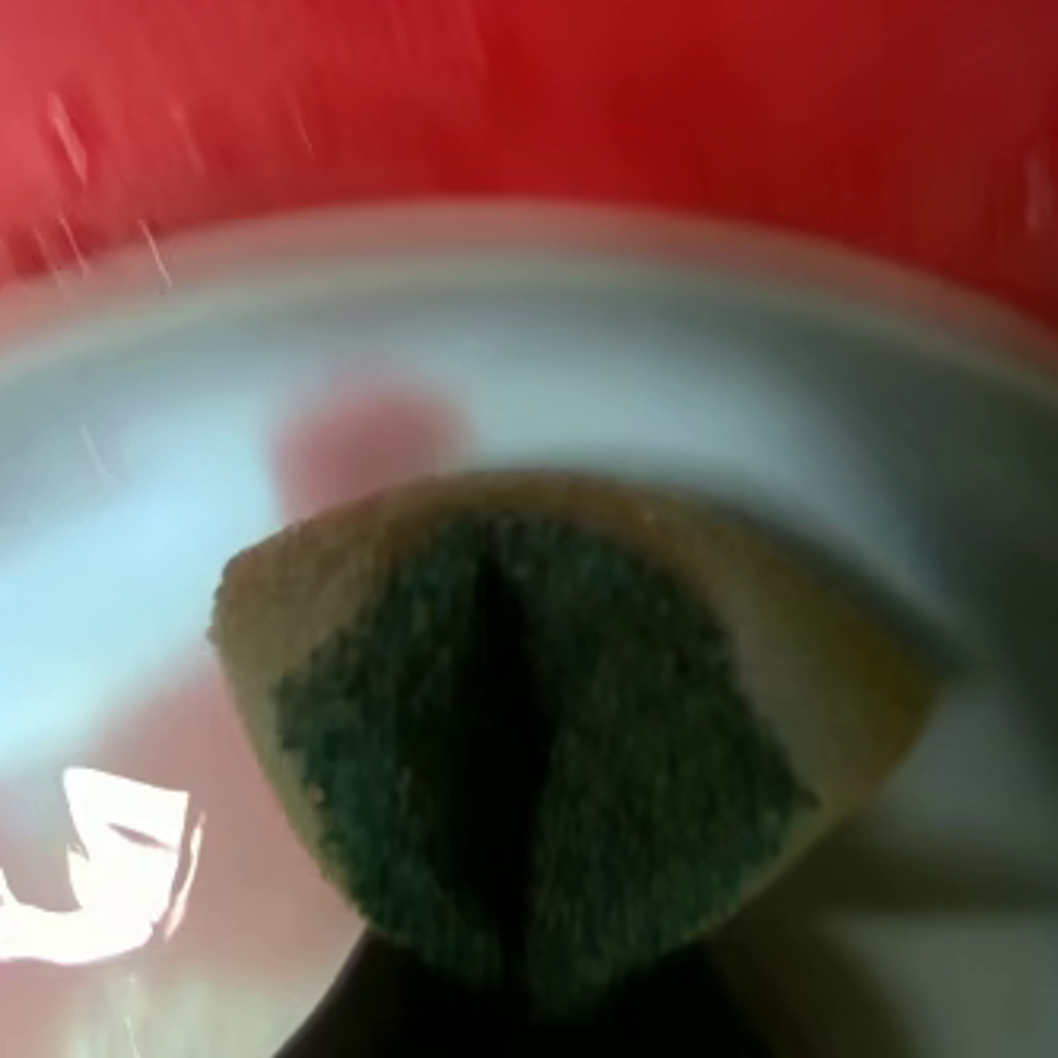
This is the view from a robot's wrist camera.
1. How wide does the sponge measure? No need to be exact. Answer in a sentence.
I'd put it at 5 cm.
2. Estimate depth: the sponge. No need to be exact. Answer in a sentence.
The depth is 8 cm.
